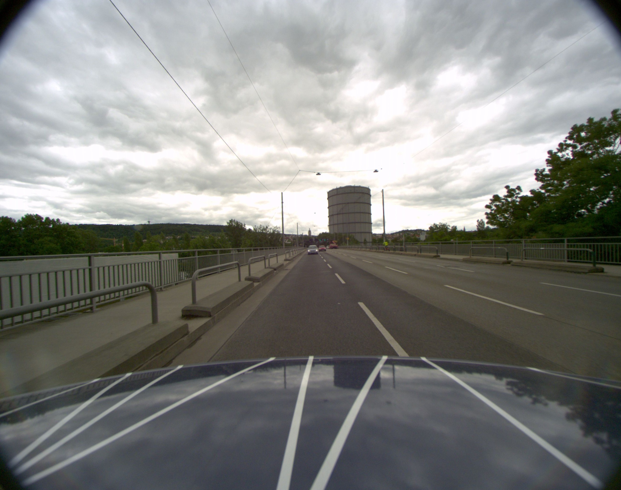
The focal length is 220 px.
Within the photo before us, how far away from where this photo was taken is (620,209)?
1154 centimetres

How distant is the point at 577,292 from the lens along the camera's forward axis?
21.4ft

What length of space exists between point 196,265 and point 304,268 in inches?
316

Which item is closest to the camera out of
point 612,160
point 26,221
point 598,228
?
point 612,160

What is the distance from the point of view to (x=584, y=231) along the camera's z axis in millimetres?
11881

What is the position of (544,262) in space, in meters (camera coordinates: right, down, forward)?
(13.80, 0.87, 12.94)

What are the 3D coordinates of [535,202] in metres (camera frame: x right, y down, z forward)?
(17.72, -3.60, 17.27)

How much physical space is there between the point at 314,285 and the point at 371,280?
2745 millimetres

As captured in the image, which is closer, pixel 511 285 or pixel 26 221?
pixel 511 285

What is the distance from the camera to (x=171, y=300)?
6471 millimetres

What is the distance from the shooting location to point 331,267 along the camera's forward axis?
1535 centimetres

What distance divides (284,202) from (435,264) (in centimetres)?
3243

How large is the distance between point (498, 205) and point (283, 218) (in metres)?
32.5

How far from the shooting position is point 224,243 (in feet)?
136

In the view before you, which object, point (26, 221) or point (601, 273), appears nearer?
point (601, 273)

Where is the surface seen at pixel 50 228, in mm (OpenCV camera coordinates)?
(-44528, -3160, 37152)

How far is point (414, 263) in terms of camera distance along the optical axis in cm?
1621

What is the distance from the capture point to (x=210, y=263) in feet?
35.3

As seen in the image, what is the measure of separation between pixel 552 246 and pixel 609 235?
2700 mm

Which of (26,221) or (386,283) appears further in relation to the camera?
(26,221)

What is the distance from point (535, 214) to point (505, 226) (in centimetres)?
237

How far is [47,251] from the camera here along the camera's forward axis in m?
34.0

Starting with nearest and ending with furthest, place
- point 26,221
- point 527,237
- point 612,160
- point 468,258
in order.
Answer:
point 612,160
point 527,237
point 468,258
point 26,221
